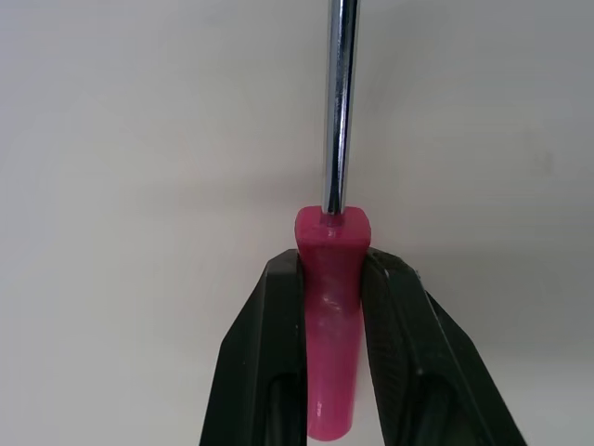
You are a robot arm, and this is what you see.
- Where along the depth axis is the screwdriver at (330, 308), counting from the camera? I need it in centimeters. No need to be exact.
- 9 cm.
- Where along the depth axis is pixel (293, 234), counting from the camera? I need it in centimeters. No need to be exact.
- 12 cm.
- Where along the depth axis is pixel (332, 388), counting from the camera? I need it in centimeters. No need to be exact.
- 11 cm.
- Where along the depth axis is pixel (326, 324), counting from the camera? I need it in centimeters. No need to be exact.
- 10 cm.
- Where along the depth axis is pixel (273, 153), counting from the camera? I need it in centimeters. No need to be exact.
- 11 cm.
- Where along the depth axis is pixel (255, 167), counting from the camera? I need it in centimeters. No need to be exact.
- 11 cm.
